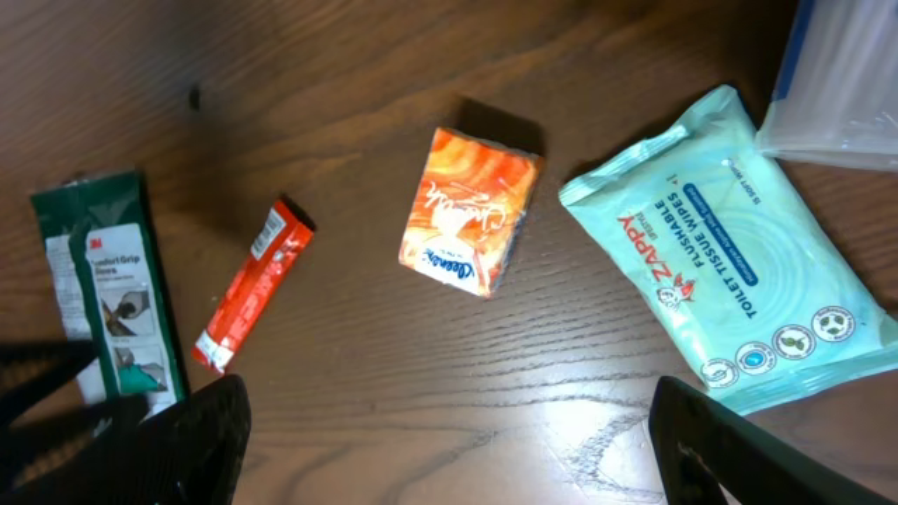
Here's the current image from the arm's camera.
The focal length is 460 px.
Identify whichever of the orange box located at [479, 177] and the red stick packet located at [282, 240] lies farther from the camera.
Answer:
The red stick packet
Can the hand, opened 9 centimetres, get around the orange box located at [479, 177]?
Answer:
Yes
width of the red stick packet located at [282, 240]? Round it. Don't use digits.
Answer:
Three centimetres
